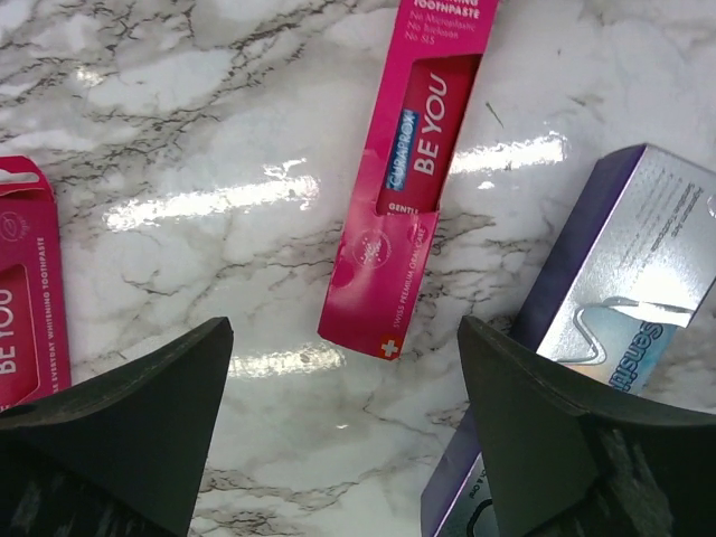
Seen from the camera, the pink carton near (439, 44) lies at a depth of 17 centimeters.
The arm's lateral step to align the jaws with the pink carton near (439, 44) is 4 centimeters to the right.
